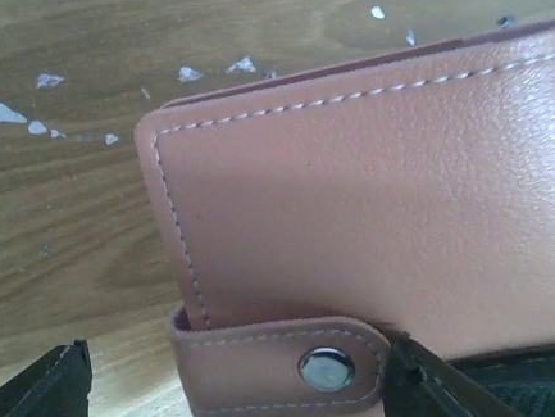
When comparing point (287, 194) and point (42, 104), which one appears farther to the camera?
point (42, 104)

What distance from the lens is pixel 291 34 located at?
208mm

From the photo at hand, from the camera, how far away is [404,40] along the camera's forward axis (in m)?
0.24

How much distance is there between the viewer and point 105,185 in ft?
0.52

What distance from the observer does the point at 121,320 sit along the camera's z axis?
158mm

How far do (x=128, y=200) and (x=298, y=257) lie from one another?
0.307 ft

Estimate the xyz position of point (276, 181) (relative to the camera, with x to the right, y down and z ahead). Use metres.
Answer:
(0.000, -0.004, 0.083)

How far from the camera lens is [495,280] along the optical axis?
89mm

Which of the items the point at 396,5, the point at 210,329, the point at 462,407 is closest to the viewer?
the point at 462,407

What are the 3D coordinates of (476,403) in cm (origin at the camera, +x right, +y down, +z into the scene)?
(2.6, 2.6, 7.0)

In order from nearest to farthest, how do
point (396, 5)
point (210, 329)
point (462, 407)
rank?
point (462, 407) → point (210, 329) → point (396, 5)

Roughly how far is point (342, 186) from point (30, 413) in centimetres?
5.8

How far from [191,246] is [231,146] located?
19 millimetres

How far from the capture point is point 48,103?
15.2 centimetres

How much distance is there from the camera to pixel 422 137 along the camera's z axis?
0.264 ft

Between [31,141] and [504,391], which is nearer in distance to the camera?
[504,391]

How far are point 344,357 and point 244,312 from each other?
19mm

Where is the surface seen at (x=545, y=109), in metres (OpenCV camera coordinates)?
(0.040, -0.015, 0.078)

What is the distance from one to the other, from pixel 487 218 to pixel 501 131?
0.047 ft

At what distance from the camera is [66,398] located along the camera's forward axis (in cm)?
8.2

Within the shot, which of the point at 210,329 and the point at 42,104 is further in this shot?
the point at 42,104

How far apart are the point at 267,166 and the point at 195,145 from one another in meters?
0.01

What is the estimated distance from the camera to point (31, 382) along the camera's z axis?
74 mm
